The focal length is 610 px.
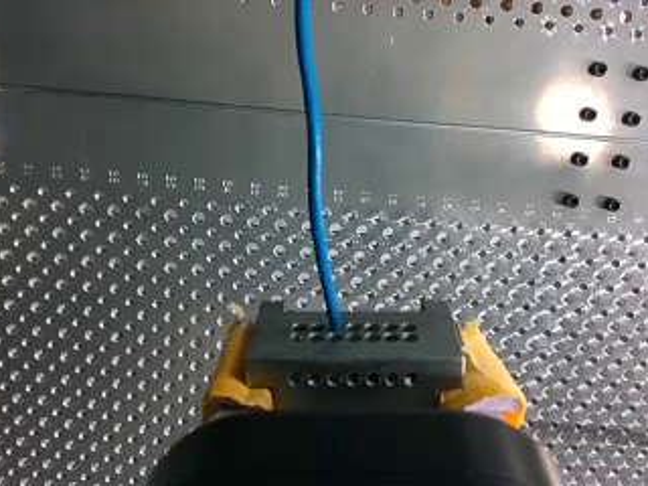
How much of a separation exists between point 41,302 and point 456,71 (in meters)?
0.348

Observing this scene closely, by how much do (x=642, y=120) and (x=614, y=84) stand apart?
33 millimetres

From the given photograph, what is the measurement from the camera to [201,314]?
0.469 m

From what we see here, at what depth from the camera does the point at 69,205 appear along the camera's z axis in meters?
0.448

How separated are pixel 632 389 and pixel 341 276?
252 millimetres

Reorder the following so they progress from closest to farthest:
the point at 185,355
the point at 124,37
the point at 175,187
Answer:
the point at 124,37 → the point at 175,187 → the point at 185,355

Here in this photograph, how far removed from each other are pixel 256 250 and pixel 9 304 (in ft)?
0.637

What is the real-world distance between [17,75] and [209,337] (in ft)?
0.741

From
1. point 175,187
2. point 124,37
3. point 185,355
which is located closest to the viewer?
point 124,37

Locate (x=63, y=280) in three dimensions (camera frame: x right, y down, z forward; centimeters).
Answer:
(-19.6, 2.8, 46.7)

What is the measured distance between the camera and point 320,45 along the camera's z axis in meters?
0.413

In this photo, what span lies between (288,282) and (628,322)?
0.263 metres

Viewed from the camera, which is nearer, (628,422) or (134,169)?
(134,169)

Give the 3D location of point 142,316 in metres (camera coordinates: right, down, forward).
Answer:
(-0.139, 0.057, 0.473)

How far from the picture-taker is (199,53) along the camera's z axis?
0.416 metres

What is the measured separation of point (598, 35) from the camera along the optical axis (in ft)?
1.330

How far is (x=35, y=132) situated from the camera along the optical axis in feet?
1.424

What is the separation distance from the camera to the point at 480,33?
0.407 m

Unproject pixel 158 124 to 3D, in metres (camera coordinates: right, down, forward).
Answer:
(-0.114, -0.082, 0.430)

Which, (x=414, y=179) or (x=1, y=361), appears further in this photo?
(x=1, y=361)

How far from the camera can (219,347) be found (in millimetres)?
478

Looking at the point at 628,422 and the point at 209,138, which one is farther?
the point at 628,422

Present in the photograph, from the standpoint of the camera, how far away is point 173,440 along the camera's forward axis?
19.74 inches
